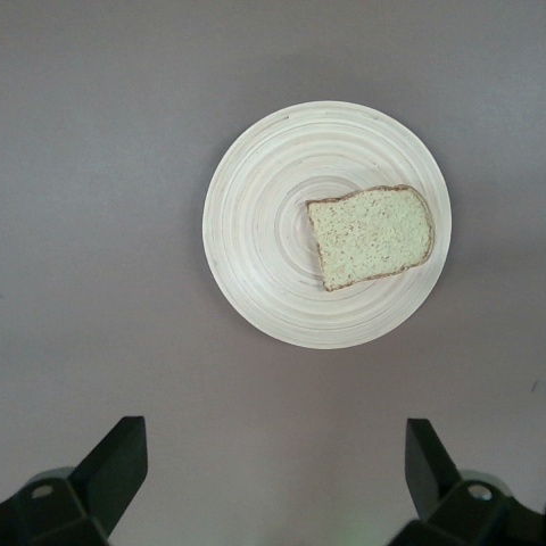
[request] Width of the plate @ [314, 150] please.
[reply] 30.1 centimeters.
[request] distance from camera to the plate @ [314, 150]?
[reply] 53.3 centimeters.
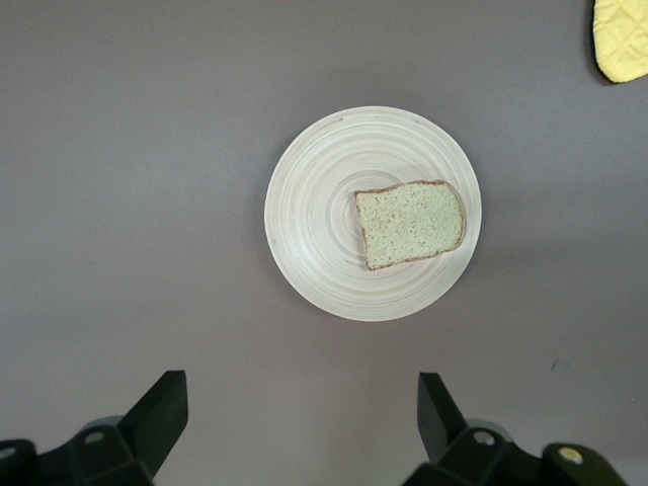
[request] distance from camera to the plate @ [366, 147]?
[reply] 55.1 centimeters.
